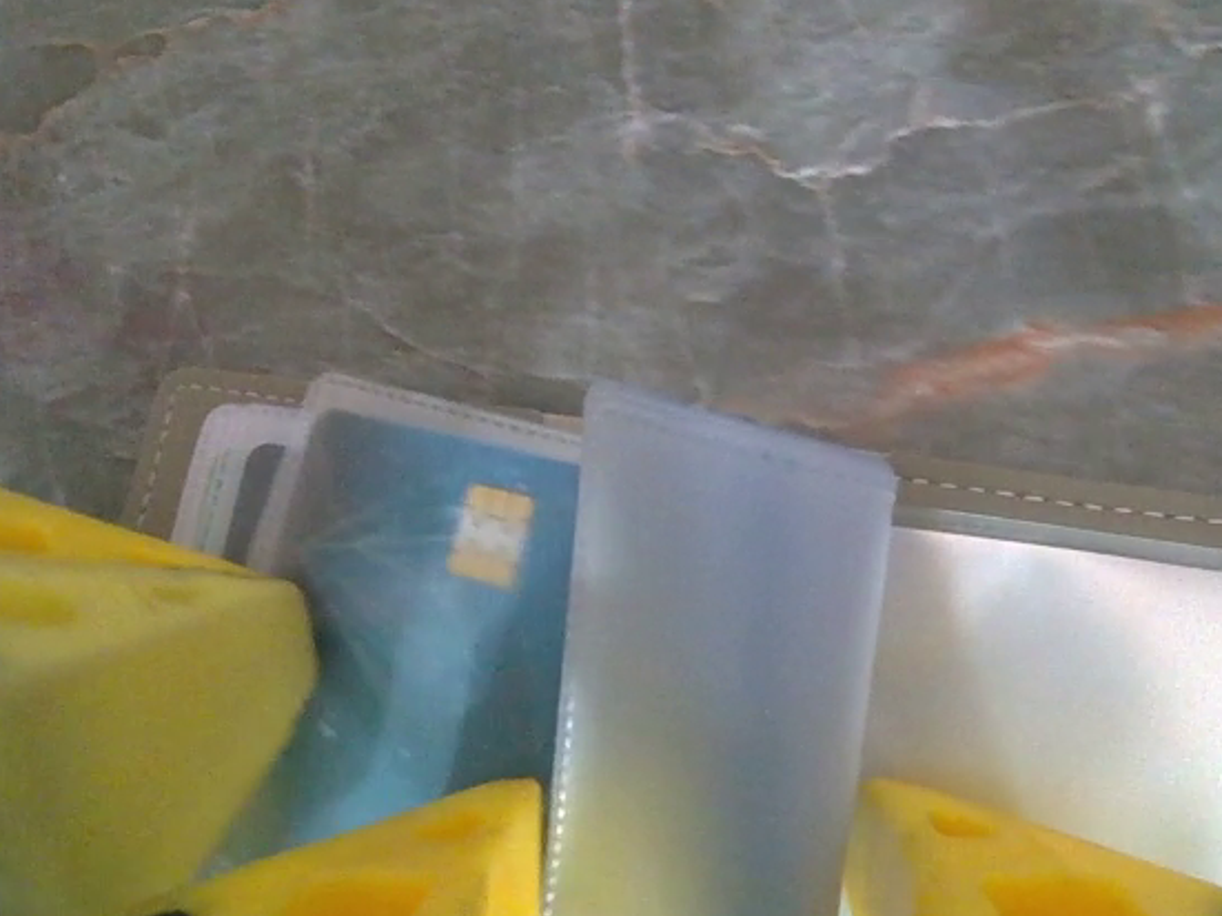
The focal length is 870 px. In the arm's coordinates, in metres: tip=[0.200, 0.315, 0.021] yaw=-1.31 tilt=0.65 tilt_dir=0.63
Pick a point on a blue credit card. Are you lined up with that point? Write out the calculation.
Blue credit card: at (424, 540)
Where the gripper would land, going straight down: (706, 824)
Gap right in the picture ≈ -0.033 m
Gap up in the picture ≈ 0.032 m
Picture right, in the arm's axes = (cos(yaw), sin(yaw)) = (cos(-1.31), sin(-1.31)) = (0.258, -0.966)
Picture up, in the arm's axes = (-sin(yaw), cos(yaw)) = (0.966, 0.258)
Move = gap right · picture right + gap up · picture up = -0.033 · (0.258, -0.966) + 0.032 · (0.966, 0.258) = (0.022, 0.040) m
New position = tip + move = (0.200, 0.315) + (0.022, 0.040) = (0.222, 0.355) m
Distance to move = √(0.022² + 0.040²) = 0.046 m
Lined up (within 0.02 m)? 0.046 ≥ 0.02, so no
